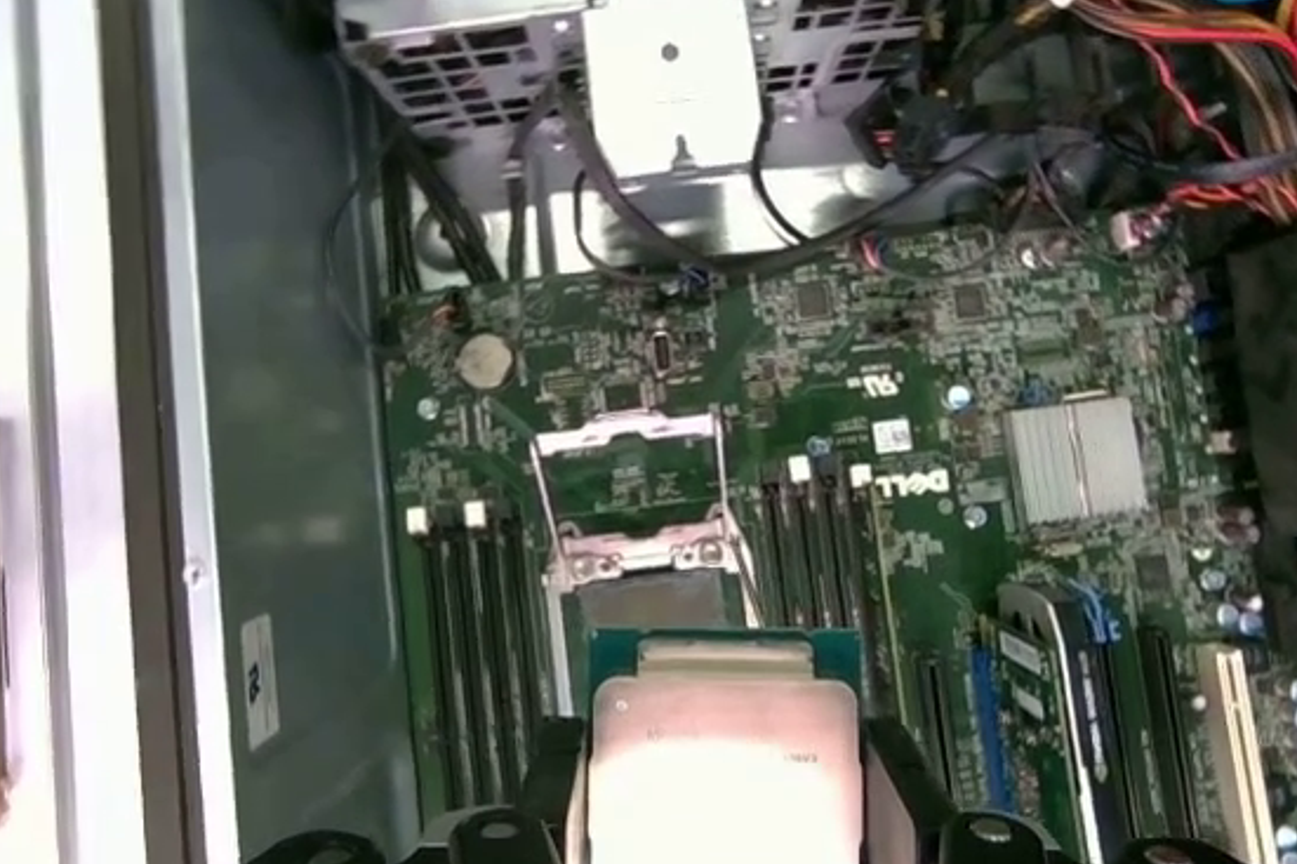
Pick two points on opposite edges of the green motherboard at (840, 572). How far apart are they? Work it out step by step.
True size ≈ 30.7 cm
Endpoints: (403, 608), (1246, 540)
Size in the image = √((1246 - 403)² + (608 - 540)²) = 846 px
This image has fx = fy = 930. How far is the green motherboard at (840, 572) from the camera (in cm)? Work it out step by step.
Depth = focal length · true size / size in the image = 930 · 30.7 / 846 = 33.7 cm
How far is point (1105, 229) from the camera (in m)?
0.350
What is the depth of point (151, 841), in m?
0.186
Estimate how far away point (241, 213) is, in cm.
23.5
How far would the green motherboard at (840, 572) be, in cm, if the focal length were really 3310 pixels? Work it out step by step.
Depth = focal length · true size / size in the image = 3310 · 30.7 / 846 = 120.1 cm
